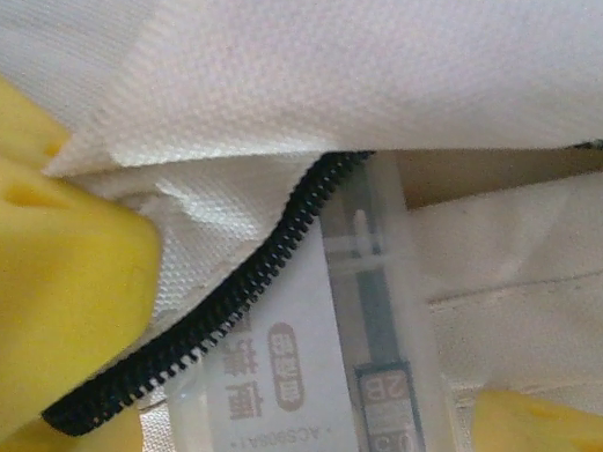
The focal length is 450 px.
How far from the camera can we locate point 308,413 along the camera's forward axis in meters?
0.08

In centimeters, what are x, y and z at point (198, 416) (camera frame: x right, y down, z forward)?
(-1.9, 3.5, 8.1)

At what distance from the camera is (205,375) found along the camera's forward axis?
3.17 inches

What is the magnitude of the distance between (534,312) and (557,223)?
2.0 cm

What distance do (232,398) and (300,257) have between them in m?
0.03

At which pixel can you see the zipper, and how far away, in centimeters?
(219,313), 7.4 centimeters

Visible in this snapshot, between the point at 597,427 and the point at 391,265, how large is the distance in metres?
0.04

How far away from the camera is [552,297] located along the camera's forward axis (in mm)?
94

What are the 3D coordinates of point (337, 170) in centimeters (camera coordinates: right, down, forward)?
(0.6, -1.0, 8.1)

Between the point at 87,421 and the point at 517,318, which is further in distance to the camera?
the point at 517,318

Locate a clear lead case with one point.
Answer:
(317, 441)

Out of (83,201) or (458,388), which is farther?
(458,388)

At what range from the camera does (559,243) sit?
95mm

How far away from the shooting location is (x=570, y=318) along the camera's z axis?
3.67 inches

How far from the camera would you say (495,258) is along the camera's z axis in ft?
0.32

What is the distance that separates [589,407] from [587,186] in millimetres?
47

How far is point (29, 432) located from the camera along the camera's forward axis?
2.84 inches

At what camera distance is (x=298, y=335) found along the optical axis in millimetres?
81

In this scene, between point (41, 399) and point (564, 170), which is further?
point (564, 170)
